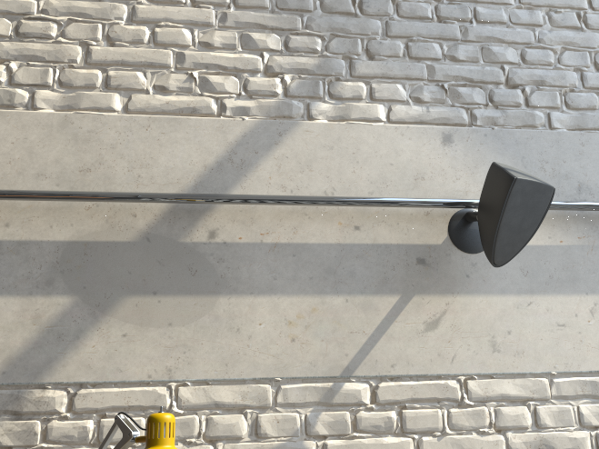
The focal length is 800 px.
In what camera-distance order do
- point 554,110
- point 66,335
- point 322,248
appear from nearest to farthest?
point 66,335 < point 322,248 < point 554,110

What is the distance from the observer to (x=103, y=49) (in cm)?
247

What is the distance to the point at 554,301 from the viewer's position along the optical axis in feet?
7.97

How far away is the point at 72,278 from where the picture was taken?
2.27m

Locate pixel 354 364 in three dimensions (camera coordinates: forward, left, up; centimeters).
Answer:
(230, -16, -40)

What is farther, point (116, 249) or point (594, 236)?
point (594, 236)

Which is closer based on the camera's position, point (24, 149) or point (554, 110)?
point (24, 149)

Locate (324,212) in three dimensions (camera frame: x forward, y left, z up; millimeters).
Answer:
(2415, -74, 37)

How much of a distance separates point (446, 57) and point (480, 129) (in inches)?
10.8

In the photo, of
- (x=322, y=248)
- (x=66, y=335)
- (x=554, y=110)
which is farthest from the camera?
(x=554, y=110)

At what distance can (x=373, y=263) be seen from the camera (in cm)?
239

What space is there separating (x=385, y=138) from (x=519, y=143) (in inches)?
17.5

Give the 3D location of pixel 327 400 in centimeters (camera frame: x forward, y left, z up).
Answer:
(226, -8, -49)

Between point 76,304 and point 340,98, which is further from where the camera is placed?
point 340,98

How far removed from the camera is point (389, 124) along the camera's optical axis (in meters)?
2.52

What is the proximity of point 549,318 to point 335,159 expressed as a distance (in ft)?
2.65

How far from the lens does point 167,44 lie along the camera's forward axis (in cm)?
250

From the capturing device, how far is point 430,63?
8.57 feet

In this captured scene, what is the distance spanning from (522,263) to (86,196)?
1303 mm

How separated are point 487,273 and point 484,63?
0.72 meters

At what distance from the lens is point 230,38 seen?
254 cm

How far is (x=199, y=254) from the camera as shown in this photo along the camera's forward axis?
2.33 meters

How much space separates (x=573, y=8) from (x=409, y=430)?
5.12 feet
